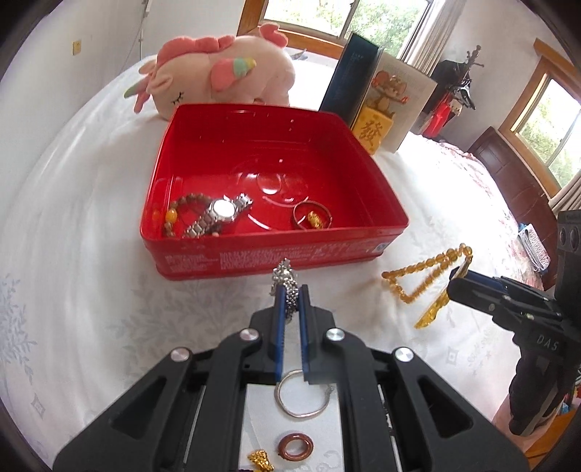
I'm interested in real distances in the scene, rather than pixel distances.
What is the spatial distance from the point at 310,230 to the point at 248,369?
0.119m

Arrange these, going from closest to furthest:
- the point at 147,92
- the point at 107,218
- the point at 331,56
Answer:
the point at 107,218
the point at 147,92
the point at 331,56

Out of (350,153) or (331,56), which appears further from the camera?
(331,56)

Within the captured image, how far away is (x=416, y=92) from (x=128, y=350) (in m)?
0.592

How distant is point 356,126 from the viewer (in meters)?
0.385

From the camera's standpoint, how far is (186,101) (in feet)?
0.930

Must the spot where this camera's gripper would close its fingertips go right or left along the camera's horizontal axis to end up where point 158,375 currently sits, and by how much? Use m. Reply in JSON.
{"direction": "left", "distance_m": 0.043}

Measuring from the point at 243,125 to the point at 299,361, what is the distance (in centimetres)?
31.9

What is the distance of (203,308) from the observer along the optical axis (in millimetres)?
182

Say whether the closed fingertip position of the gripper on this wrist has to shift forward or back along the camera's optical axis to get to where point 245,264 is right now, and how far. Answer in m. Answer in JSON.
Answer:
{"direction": "forward", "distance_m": 0.059}

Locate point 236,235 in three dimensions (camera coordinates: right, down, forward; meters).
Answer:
(-0.038, -0.003, 0.153)

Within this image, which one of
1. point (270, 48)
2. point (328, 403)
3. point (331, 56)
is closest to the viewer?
point (328, 403)

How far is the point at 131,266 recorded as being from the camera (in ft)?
0.591

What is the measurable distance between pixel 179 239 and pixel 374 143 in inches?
16.22

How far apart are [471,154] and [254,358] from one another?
2713 millimetres

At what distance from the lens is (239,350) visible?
2.78 inches

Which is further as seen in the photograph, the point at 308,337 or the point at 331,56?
the point at 331,56

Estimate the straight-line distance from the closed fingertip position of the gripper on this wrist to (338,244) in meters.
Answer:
0.087

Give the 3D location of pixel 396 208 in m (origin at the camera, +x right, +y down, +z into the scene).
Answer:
(0.119, -0.034, 0.231)

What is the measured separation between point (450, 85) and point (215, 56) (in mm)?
2432

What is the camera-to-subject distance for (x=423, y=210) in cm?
35.2

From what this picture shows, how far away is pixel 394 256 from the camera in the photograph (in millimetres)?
270

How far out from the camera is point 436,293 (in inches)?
9.95

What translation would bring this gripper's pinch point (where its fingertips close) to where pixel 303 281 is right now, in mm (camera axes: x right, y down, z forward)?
(13, 7, 91)

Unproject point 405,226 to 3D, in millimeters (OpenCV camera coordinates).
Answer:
(116, -14, 206)

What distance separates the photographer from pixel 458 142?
1.878 m

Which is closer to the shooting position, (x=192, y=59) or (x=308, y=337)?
(x=308, y=337)
